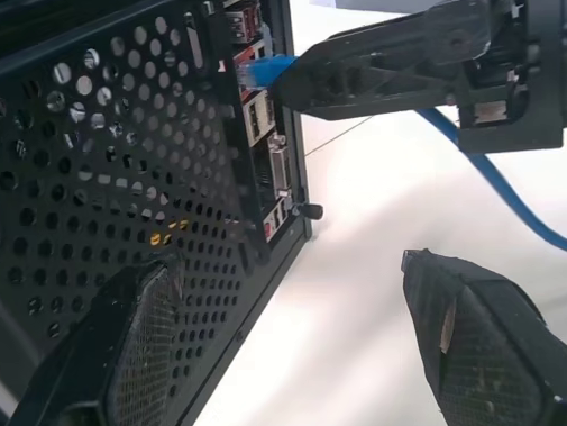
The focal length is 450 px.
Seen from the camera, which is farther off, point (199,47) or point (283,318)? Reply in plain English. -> Farther: point (283,318)
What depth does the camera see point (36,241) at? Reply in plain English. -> Point (36,241) sits about 111 millimetres away.
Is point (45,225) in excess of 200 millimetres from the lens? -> no
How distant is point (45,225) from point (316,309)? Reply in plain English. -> About 164 millimetres.
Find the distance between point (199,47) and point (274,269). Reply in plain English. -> Best guess: 136 millimetres.
